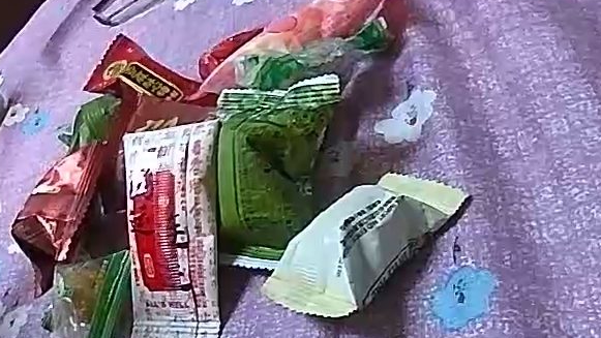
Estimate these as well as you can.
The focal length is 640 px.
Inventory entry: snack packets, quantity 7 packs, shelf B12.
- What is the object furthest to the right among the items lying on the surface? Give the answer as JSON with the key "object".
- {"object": "a small sealed wrapper, pale with dark printing"}
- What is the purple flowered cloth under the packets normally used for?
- Cloth like this is normally used to cover a surface such as a bed or a table.
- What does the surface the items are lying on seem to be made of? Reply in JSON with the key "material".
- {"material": "fabric"}
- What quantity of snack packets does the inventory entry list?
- The entry lists 7 packs of snack packets.
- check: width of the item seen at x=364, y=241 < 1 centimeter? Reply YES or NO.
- NO
